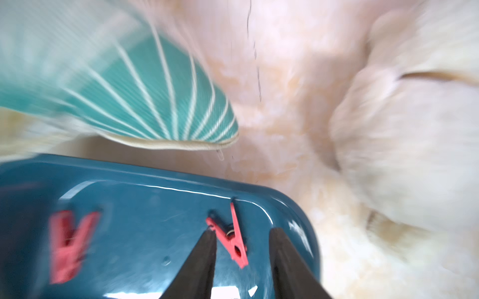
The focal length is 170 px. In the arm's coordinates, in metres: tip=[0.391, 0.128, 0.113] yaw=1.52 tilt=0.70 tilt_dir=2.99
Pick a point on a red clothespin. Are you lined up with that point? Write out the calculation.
Red clothespin: pixel (232, 240)
Spot straight below the gripper: (235, 219)
Offset right in the image ≈ -0.003 m
Offset up in the image ≈ -0.019 m
Image right, in the arm's axes = (cos(yaw), sin(yaw)) = (cos(1.52), sin(1.52)) = (0.051, 0.999)
Image up, in the arm's axes = (-sin(yaw), cos(yaw)) = (-0.999, 0.051)
Move = offset right * image right + offset up * image up = -0.003 * (0.051, 0.999) + (-0.019) * (-0.999, 0.051) = (0.019, -0.004) m
New position = tip + move = (0.391, 0.128) + (0.019, -0.004) = (0.410, 0.124) m
Distance to move = sqrt(0.019^2 + (-0.004)^2) = 0.019 m
Lined up (within 0.02 m)? 0.019 < 0.02, so yes
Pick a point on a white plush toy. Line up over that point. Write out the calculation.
White plush toy: pixel (405, 121)
Spot straight below the gripper: (235, 219)
Offset right in the image ≈ 0.112 m
Offset up in the image ≈ 0.070 m
Image right, in the arm's axes = (cos(yaw), sin(yaw)) = (cos(1.52), sin(1.52)) = (0.051, 0.999)
Image up, in the arm's axes = (-sin(yaw), cos(yaw)) = (-0.999, 0.051)
Move = offset right * image right + offset up * image up = 0.112 * (0.051, 0.999) + 0.070 * (-0.999, 0.051) = (-0.064, 0.115) m
New position = tip + move = (0.391, 0.128) + (-0.064, 0.115) = (0.327, 0.243) m
Distance to move = sqrt((-0.064)^2 + 0.115^2) = 0.132 m
Lined up before moving (within 0.02 m)? 0.132 >= 0.02, so no
